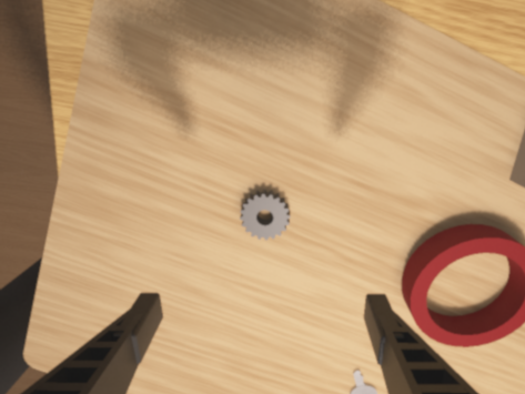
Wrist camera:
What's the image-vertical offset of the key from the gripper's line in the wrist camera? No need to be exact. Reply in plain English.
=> Target offset 19 centimeters down.
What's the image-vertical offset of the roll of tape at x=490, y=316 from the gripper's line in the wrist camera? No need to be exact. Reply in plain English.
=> Target offset 10 centimeters down.
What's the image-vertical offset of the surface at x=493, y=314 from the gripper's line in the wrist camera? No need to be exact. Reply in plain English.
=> Target offset 9 centimeters down.
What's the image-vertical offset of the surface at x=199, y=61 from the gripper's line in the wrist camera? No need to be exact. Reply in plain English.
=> Target offset 10 centimeters up.
